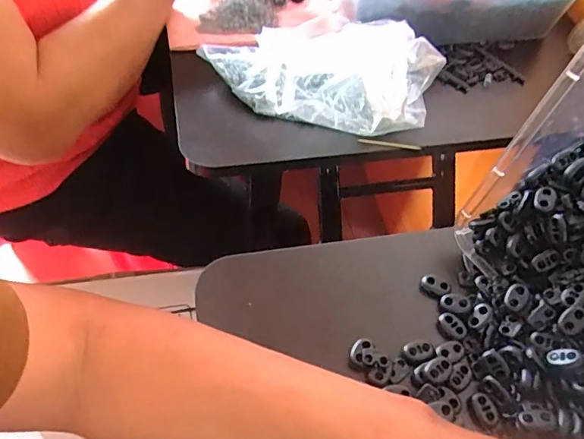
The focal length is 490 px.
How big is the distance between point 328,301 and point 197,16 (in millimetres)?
387

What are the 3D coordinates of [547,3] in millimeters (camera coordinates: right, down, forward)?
(282, -239, 548)

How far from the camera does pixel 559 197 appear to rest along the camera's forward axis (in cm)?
35.3

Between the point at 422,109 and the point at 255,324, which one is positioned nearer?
the point at 255,324

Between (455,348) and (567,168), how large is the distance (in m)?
0.152

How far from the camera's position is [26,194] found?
618mm

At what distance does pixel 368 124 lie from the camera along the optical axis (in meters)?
0.463

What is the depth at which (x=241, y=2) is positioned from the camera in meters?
0.578

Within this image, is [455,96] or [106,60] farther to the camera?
[455,96]

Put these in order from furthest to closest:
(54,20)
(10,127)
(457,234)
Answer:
(54,20), (10,127), (457,234)

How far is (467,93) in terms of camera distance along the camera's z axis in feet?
1.750

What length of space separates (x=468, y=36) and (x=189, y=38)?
1.027 feet

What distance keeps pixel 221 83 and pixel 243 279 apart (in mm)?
238

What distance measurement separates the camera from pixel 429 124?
1.770 ft

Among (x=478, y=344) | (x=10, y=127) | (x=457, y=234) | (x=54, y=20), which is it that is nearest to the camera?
(x=478, y=344)

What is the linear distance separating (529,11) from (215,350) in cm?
51.1

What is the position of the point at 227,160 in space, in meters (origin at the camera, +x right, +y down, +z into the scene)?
(-0.057, -0.052, 0.440)

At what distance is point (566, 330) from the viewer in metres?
0.323

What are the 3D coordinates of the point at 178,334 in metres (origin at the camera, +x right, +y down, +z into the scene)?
(-0.064, 0.065, 0.278)

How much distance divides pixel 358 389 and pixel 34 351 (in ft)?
0.564

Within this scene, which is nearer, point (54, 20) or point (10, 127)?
point (10, 127)

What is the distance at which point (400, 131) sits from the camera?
1.537ft

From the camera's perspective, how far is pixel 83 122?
1.602 feet
